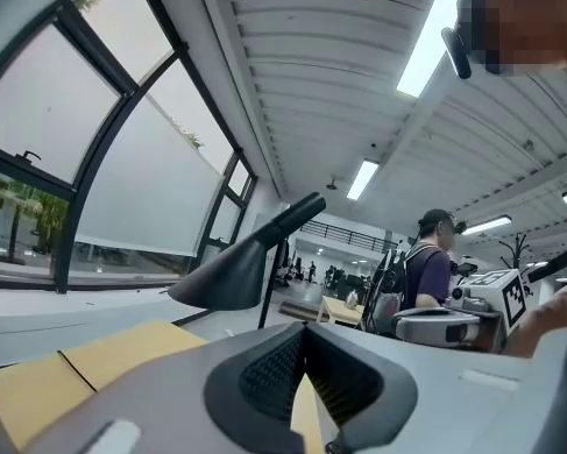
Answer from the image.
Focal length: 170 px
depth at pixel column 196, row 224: 2.30 m
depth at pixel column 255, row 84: 1.78 m
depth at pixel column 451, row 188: 2.08 m
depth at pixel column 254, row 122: 2.19 m
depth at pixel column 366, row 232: 4.33 m
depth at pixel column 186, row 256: 2.31 m
